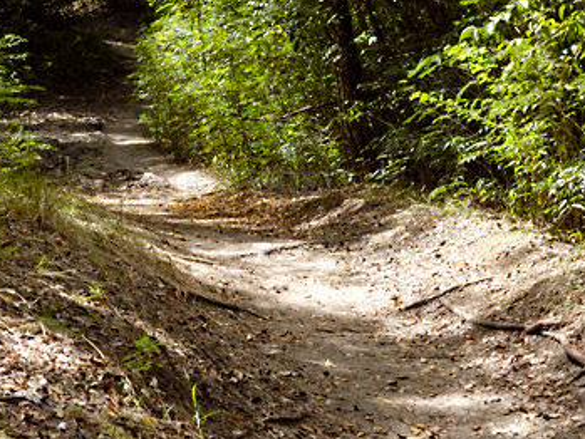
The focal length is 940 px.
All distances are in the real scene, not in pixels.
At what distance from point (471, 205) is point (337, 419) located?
14.2 feet

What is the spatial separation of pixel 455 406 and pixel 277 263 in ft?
12.8

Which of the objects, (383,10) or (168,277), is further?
(383,10)

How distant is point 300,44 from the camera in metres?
12.8

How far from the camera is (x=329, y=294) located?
8925 mm

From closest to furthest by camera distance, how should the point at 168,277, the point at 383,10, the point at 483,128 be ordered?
1. the point at 168,277
2. the point at 483,128
3. the point at 383,10

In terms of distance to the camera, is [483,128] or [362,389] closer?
[362,389]

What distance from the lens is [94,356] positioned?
4925 mm

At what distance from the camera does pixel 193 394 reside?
523 centimetres

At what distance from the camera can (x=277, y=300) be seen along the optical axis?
333 inches

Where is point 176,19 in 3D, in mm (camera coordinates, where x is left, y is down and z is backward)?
(2234, -3856, -17782)

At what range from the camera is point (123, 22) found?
32444 millimetres

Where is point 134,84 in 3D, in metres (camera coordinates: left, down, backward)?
(4.26, -3.64, -24.92)

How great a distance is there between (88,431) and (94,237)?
3025 millimetres

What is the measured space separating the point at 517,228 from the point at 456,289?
1022 mm

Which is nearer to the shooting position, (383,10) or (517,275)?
(517,275)

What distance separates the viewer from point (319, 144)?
13.4 meters

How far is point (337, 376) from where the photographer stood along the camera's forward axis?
6.79m

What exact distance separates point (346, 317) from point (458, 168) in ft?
10.1

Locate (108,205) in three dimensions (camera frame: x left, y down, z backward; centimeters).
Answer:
(259, -20, -1298)

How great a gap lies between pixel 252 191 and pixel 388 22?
3.97 meters

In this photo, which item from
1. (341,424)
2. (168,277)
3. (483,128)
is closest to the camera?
(341,424)

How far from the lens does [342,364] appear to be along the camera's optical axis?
7.05m
